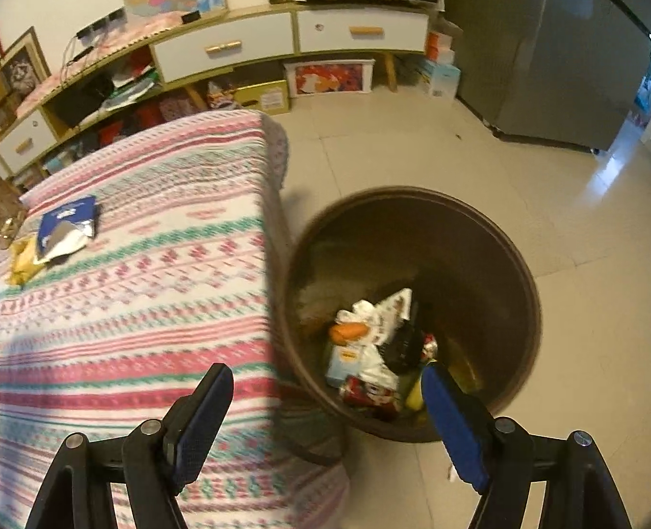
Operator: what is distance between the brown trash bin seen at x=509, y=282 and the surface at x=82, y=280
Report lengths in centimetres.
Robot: 45.5 cm
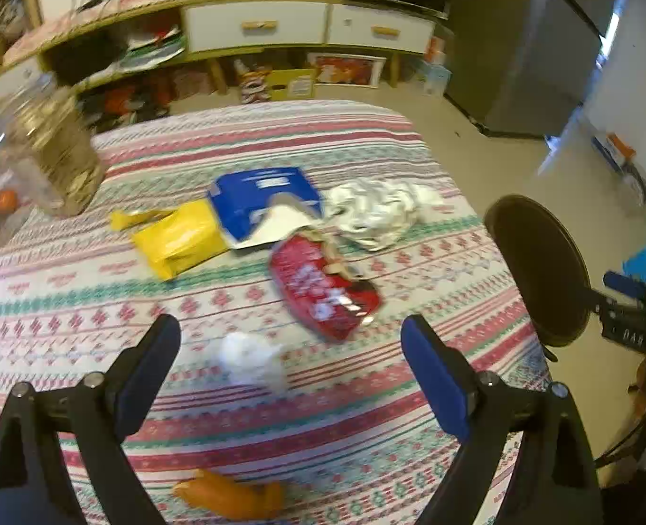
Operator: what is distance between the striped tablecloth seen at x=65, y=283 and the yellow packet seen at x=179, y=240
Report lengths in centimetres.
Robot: 13.0 cm
